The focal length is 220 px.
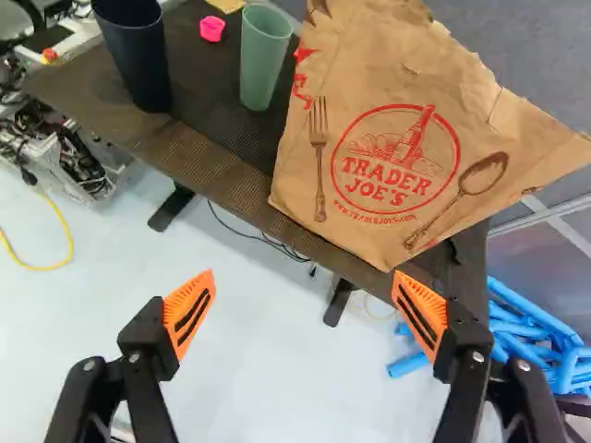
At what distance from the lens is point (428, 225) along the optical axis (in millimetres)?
377

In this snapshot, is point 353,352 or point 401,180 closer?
point 401,180

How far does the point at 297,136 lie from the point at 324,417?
109.3 cm

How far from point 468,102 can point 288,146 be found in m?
0.229

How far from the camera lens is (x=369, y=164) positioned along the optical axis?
346 mm

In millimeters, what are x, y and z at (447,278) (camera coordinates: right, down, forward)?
(350, 118, 535)

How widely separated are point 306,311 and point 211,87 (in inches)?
36.25

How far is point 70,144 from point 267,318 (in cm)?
88.6

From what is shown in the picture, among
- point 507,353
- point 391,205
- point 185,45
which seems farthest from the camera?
point 507,353

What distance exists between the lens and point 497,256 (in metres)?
1.114

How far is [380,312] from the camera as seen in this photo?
3.850ft

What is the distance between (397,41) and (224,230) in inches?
37.73

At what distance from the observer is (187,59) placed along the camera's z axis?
0.500 m

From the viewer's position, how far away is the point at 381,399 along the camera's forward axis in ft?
3.319

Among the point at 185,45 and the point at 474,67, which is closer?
the point at 474,67

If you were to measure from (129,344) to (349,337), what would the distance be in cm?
111.1

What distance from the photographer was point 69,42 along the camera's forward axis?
0.409 m

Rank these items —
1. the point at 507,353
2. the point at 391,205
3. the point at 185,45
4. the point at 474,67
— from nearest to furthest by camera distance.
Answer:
the point at 474,67 < the point at 391,205 < the point at 185,45 < the point at 507,353

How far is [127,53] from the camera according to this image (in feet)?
1.033

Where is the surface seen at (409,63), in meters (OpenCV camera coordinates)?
(0.118, -0.187, 0.243)

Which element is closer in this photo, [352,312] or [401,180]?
[401,180]

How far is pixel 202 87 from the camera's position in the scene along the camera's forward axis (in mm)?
488

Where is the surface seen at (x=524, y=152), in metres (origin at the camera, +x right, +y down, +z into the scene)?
(0.278, -0.098, 0.272)
